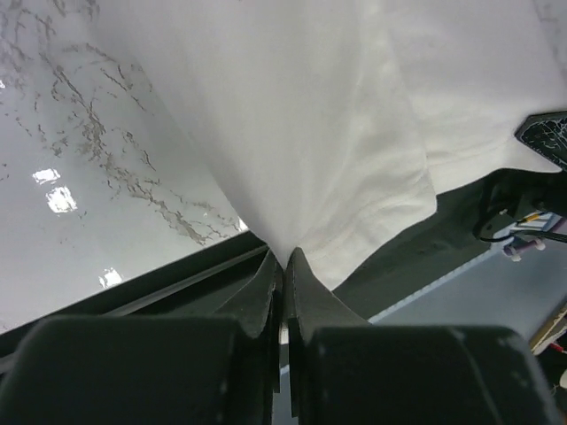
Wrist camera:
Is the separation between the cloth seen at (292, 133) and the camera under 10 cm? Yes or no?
no
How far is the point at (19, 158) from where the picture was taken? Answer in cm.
13.6
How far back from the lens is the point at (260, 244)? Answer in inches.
8.7
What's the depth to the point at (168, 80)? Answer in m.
0.146
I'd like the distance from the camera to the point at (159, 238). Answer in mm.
183
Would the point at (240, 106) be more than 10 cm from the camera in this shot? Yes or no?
yes
